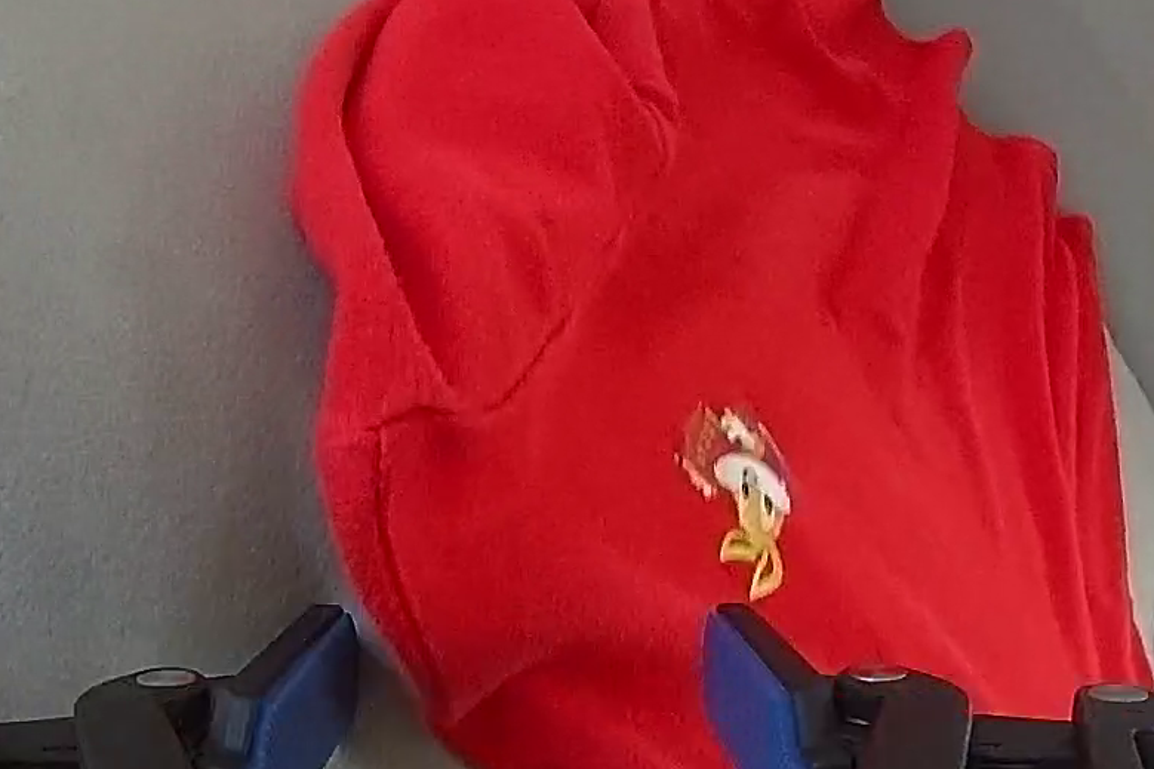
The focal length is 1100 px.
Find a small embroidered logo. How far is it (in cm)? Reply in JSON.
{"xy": [731, 457], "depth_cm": 26.4}
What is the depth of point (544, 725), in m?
0.167
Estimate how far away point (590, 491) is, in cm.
21.4
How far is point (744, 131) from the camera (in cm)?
38.3
